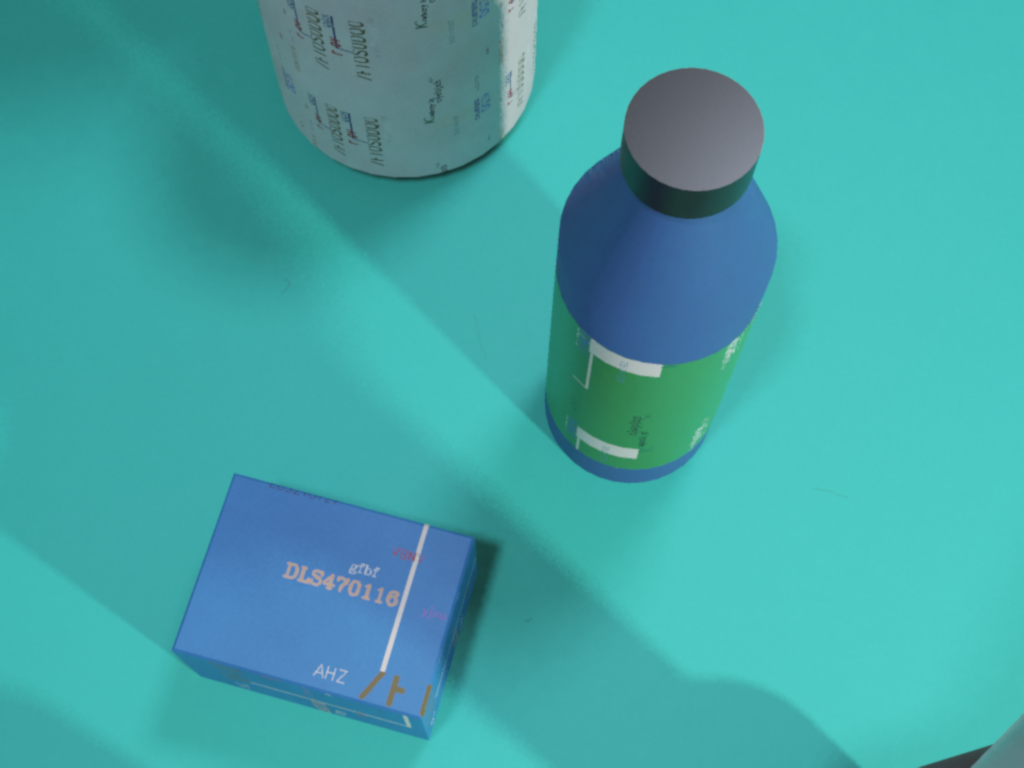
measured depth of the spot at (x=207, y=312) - 19.3 inches
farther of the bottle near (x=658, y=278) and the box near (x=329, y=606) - the box
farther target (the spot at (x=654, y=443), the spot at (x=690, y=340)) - the spot at (x=654, y=443)
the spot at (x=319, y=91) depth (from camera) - 18.3 inches
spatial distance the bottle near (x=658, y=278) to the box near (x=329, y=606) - 5.4 inches
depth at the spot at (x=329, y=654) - 16.0 inches
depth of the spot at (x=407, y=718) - 16.0 inches
